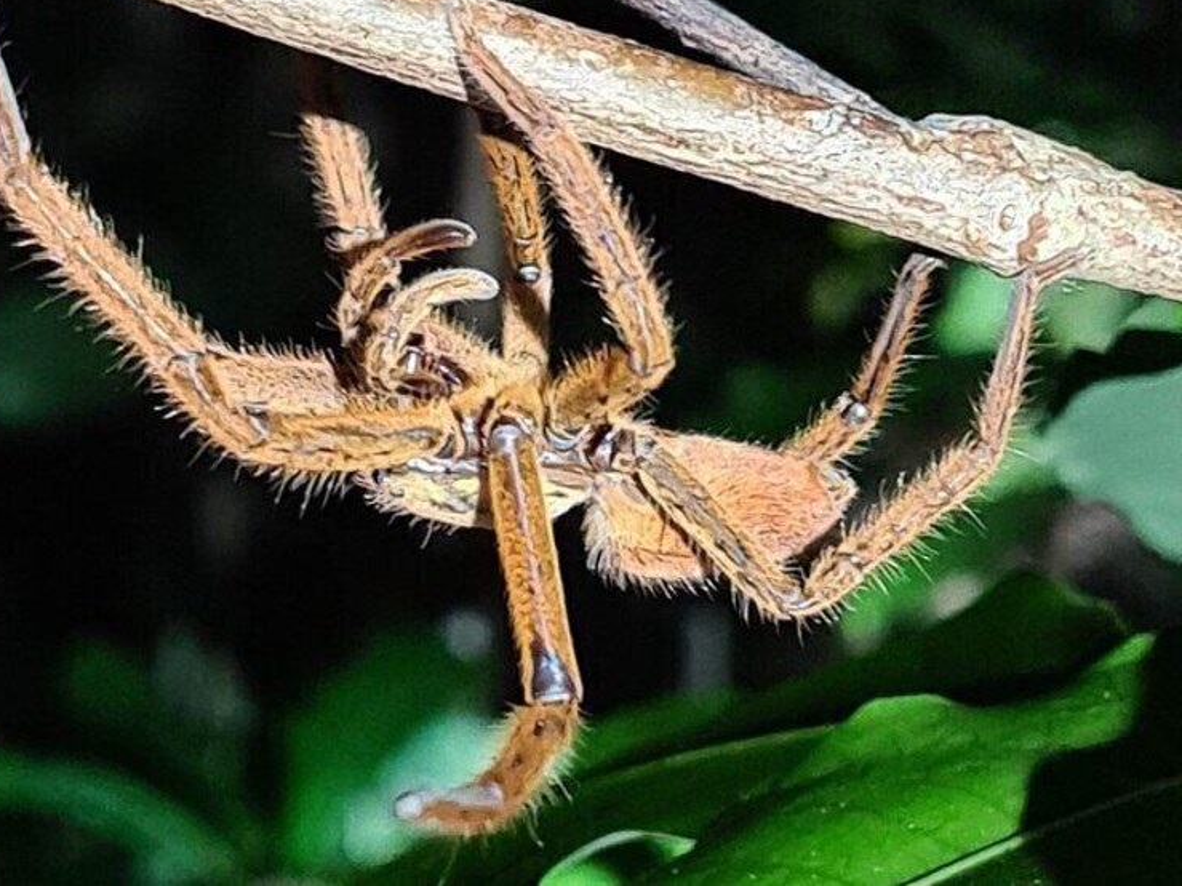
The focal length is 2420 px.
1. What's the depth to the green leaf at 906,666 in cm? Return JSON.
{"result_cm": 15.9}
